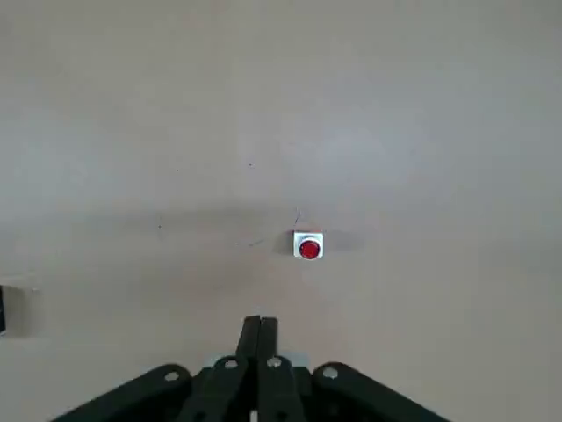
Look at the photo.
Which is the more faraway one, the spot at pixel (167, 182) or the red switch located at (308, 247)? -> spot at pixel (167, 182)
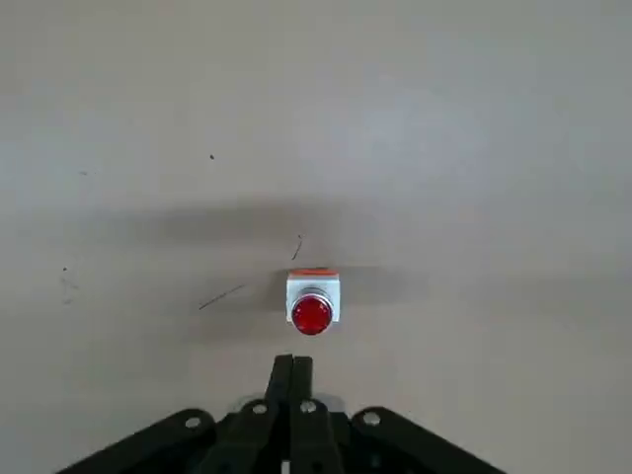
Which is the more faraway one, the spot at pixel (302, 50) or the red button switch located at (313, 303)? -> spot at pixel (302, 50)
